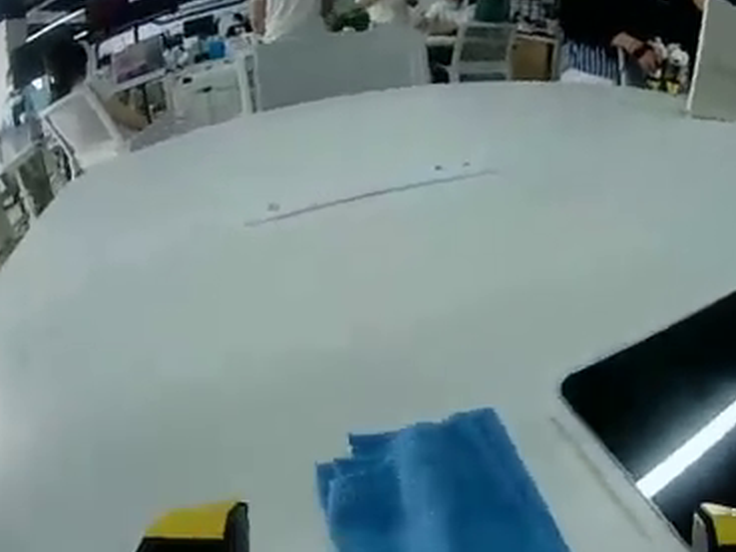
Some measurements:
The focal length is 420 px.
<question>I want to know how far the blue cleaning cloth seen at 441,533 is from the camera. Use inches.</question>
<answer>about 6.3 in</answer>
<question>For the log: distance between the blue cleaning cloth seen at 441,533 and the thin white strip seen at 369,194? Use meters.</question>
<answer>about 0.402 m</answer>
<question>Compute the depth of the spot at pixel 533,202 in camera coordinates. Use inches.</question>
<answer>about 17.4 in</answer>
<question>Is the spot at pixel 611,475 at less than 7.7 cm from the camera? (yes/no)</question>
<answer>no</answer>
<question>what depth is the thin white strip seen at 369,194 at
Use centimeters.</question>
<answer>about 50.1 cm</answer>
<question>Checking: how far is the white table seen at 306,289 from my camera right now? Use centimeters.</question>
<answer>about 35.5 cm</answer>
